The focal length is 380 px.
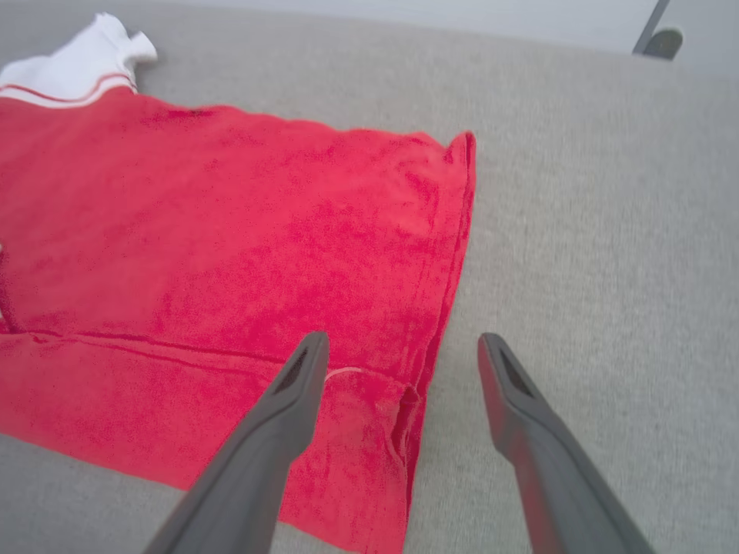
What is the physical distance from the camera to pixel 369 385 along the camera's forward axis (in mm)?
204

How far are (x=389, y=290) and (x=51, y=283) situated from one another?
221 mm

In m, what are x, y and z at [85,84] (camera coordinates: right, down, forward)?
(-0.238, -0.161, 0.324)

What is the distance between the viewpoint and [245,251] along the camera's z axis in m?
0.246

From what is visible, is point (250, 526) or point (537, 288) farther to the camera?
point (537, 288)

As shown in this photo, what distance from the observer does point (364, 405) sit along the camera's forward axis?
0.202 metres

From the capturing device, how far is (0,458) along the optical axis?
0.231 m

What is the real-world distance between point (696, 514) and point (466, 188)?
21.8 centimetres

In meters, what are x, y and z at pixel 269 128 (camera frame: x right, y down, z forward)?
(-0.074, -0.109, 0.284)

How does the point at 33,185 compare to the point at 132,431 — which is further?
the point at 33,185

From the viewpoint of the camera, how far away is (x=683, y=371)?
19.9 cm

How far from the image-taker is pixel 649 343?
0.673ft

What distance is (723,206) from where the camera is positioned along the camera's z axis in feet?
0.782

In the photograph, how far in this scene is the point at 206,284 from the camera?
9.47 inches

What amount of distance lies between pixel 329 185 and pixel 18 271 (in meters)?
0.216

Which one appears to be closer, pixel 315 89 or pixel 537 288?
pixel 537 288

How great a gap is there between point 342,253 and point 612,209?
0.593 ft

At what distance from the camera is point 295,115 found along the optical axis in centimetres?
29.2

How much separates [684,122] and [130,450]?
43.9 centimetres

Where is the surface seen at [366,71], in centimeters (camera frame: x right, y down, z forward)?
(-0.3, -16.9, 31.1)

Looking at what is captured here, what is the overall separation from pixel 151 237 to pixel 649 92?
15.50 inches

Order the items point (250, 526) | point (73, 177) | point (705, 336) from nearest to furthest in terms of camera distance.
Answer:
point (250, 526), point (705, 336), point (73, 177)

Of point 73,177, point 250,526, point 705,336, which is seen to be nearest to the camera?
point 250,526
